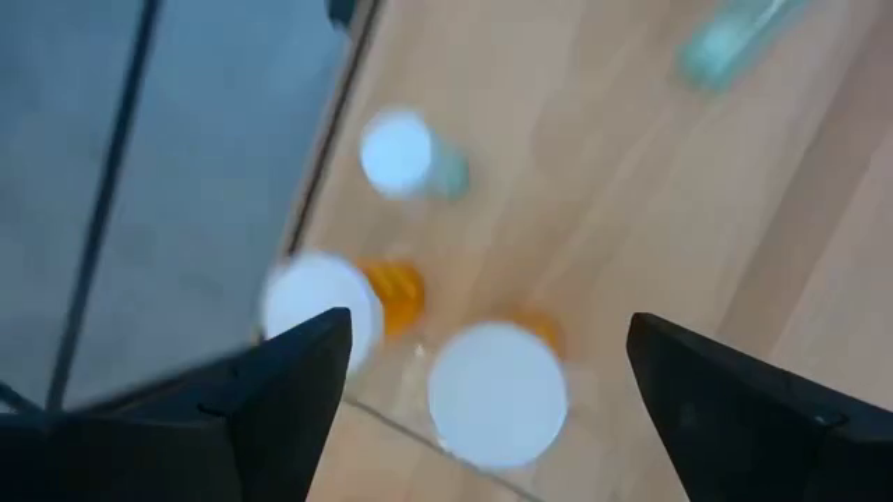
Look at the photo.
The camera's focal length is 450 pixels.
the round white cap at (398, 141) depth along approach from the gripper tips = 2.5 inches
